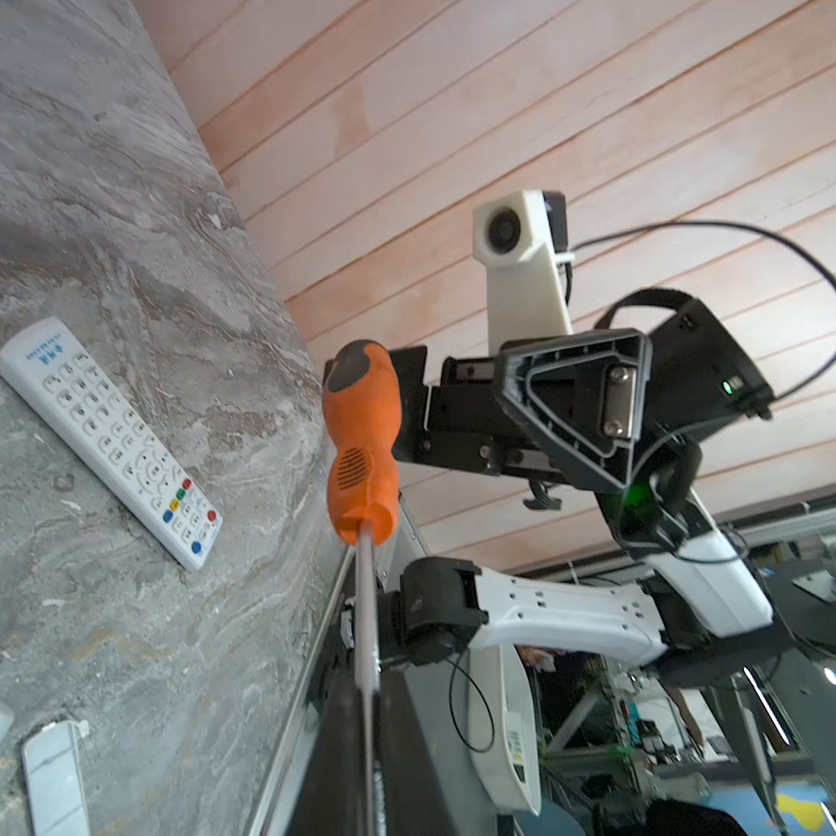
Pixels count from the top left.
Q: Any idea how wide the white remote control is?
A: 4.6 cm
Q: Estimate the distance between the camera and the screwdriver.
A: 16.2 cm from the camera.
Q: What is the true 3D distance from the white remote control at pixel 44,361 to the screwdriver at pixel 360,402?
A: I get 22.5 cm.
